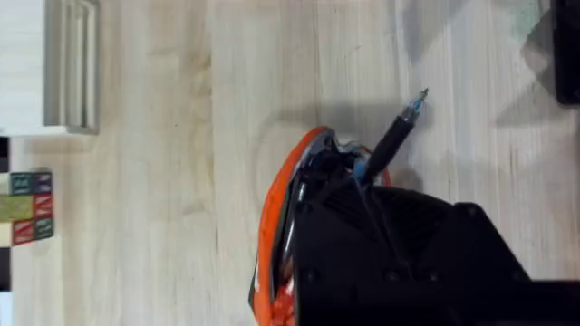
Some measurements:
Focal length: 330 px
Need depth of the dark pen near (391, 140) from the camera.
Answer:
Approximately 182 mm
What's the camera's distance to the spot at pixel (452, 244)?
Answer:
Approximately 138 mm
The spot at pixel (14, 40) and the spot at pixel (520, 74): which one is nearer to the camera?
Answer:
The spot at pixel (520, 74)
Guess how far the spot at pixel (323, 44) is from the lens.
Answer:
Approximately 394 mm
